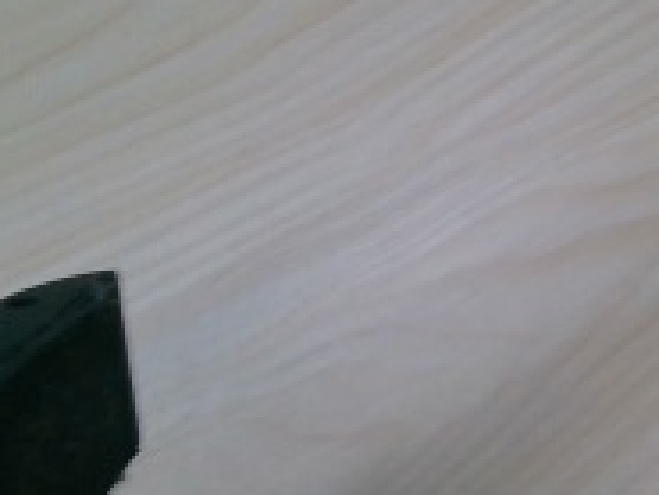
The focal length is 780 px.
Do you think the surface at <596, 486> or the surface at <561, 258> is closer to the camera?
surface at <596, 486>
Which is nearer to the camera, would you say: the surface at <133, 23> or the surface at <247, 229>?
surface at <247, 229>
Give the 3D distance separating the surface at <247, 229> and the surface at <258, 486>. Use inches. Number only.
2.5
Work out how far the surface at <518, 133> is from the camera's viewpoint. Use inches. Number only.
8.5
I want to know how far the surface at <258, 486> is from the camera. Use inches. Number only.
6.8
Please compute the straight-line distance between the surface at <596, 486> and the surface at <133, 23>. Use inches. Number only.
7.0
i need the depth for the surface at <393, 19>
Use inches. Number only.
9.3
